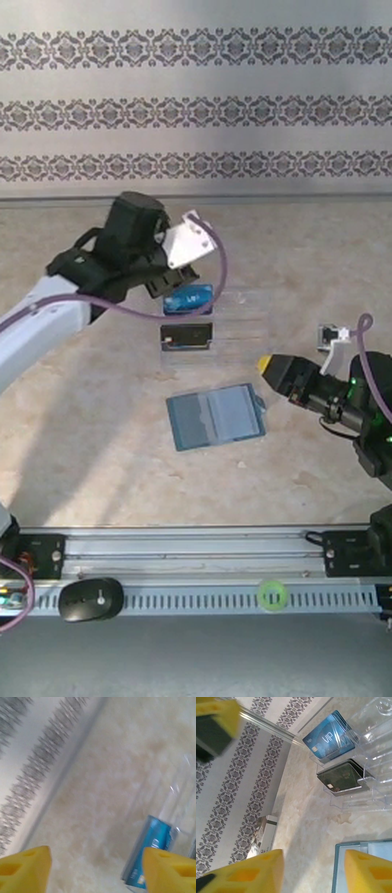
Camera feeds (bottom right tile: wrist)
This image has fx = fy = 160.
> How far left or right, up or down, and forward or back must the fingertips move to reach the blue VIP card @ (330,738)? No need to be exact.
It needs 1 inch right, 2 inches up and 8 inches forward.
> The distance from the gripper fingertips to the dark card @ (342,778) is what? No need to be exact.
Estimated at 7 inches.
